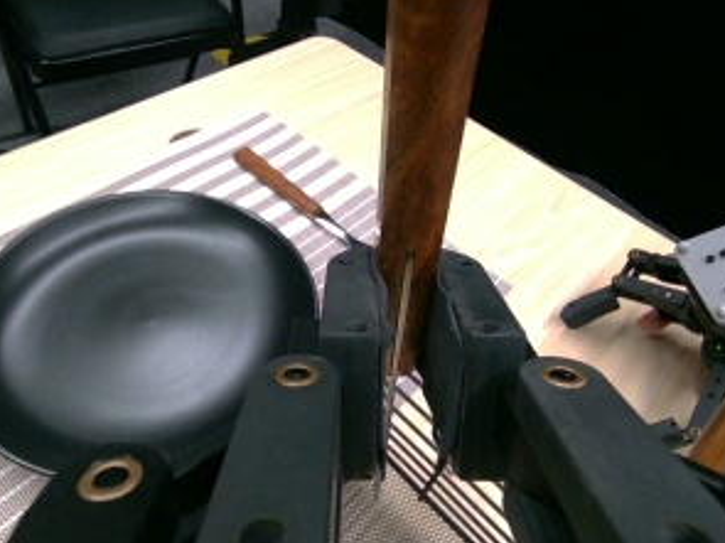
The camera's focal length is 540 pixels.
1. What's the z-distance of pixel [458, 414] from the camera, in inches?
3.2in.
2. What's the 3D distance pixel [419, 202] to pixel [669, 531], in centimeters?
5.1cm.
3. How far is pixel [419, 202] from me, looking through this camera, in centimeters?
8.2cm.
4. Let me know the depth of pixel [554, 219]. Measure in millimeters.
474mm.
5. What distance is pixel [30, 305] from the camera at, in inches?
13.0in.
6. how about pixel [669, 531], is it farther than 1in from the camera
Yes.
